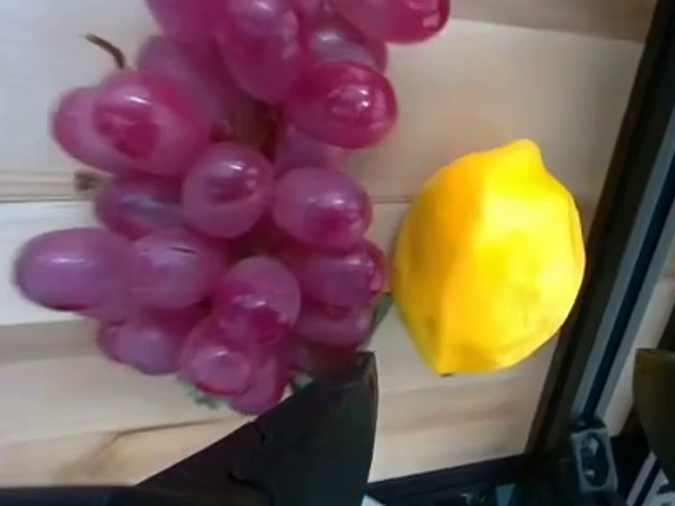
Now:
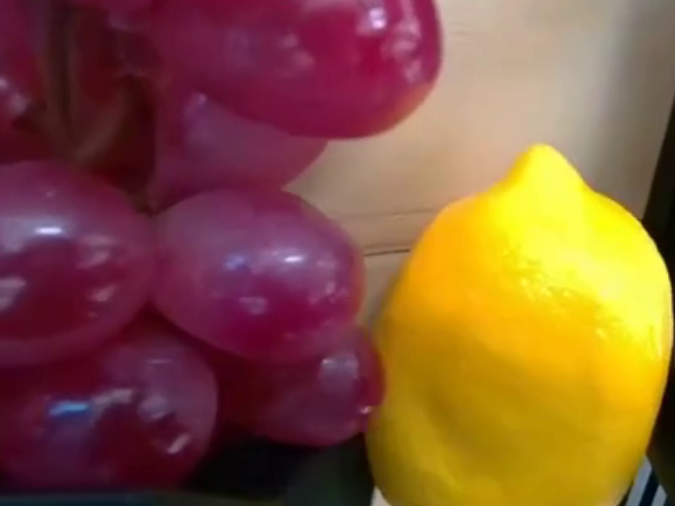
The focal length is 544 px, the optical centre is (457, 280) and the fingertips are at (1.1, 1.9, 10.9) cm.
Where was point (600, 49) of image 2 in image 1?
[570, 83]
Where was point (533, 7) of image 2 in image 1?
[525, 54]
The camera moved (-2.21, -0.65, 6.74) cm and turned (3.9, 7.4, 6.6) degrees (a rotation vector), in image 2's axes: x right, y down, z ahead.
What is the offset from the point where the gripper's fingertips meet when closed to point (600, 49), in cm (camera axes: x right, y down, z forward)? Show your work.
In image 1: (570, 83)
Lens distortion: small
Corrected for the turn = (570, 83) rotated by (-3.9, -7.4, -6.6) degrees = (476, 119)
Disparity in x = 476 - 600 = -124 px
Pixels from centre = 476 - 457 = 19 px
Depth = (focal length × move right - pixels from centre × move ahead) / disparity = (544 × (-2.21) - 19 × 6.74) / (-124) = (-1202.24 - 128.06) / (-124) = -1330.3 / (-124) = 10.7 cm
Right of the camera = (x - centre x) × depth / focal length = (600 - 457) × 10.7 / 544 = 2.8 cm
Down from the camera = (y - centre y) × depth / focal length = (49 - 280) × 10.7 / 544 = -4.5 cm
From the fingertips = (right, down, depth) - fingertips = (2.8, -4.5, 10.7) - (1.1, 1.9, 10.9) = (1.7, -6.4, -0.2) cm
Between the fingers? no
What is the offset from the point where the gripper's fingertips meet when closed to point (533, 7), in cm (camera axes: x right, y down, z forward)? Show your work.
In image 1: (525, 54)
Lens distortion: small
Corrected for the turn = (525, 54) rotated by (-3.9, -7.4, -6.6) degrees = (430, 95)
Disparity in x = 430 - 533 = -103 px
Pixels from centre = 430 - 457 = -27 px
Depth = (focal length × move right - pixels from centre × move ahead) / disparity = (544 × (-2.21) - (-27) × 6.74) / (-103) = (-1202.24 - (-181.98)) / (-103) = -1020.26 / (-103) = 9.9 cm
Right of the camera = (x - centre x) × depth / focal length = (533 - 457) × 9.9 / 544 = 1.4 cm
Down from the camera = (y - centre y) × depth / focal length = (7 - 280) × 9.9 / 544 = -5.0 cm
From the fingertips = (right, down, depth) - fingertips = (1.4, -5.0, 9.9) - (1.1, 1.9, 10.9) = (0.3, -6.9, -1.0) cm
Between the fingers? no
